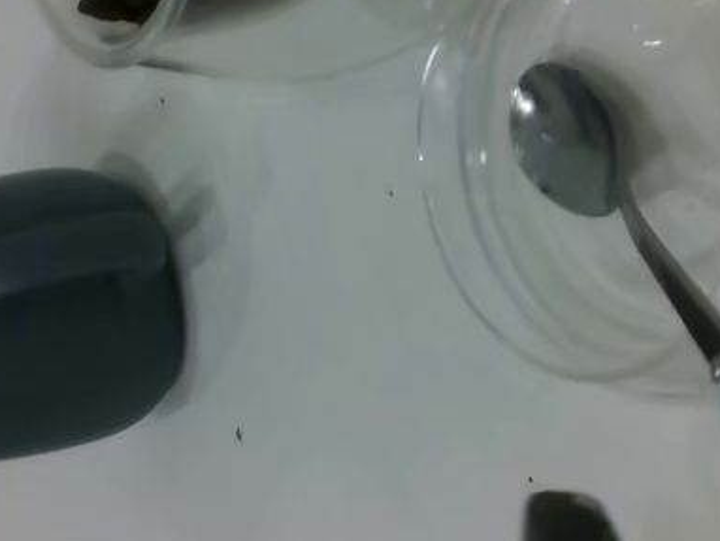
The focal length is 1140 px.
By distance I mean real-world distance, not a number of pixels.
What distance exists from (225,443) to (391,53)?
158 millimetres

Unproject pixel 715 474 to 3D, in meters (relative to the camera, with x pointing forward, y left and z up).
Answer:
(0.208, -0.063, -0.036)

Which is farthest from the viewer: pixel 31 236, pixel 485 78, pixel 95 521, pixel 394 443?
pixel 95 521

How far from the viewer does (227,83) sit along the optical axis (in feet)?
1.056

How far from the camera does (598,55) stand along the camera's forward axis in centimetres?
21.1

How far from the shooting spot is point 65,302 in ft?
1.089

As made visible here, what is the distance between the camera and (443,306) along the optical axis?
0.857ft

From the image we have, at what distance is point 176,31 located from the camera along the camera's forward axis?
7.39 inches

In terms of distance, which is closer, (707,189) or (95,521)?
(707,189)

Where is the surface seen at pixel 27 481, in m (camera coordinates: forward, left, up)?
(0.548, 0.159, -0.101)

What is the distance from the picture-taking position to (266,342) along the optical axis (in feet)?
1.088

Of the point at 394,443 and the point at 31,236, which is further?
the point at 31,236

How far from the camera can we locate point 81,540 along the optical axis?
498 millimetres

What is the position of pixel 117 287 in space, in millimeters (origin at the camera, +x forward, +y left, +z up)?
(344, 73, -5)

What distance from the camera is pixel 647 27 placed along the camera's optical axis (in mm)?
201

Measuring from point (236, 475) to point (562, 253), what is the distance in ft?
0.561

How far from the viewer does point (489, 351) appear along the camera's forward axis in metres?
0.251

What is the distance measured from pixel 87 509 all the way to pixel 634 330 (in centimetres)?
33.0

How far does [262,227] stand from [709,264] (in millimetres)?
149

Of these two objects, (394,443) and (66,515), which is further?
(66,515)

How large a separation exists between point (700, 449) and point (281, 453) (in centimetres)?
15.4

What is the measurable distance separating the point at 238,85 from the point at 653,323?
15.0 centimetres

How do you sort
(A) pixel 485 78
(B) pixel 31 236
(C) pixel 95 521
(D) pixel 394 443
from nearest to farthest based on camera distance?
(A) pixel 485 78 → (D) pixel 394 443 → (B) pixel 31 236 → (C) pixel 95 521
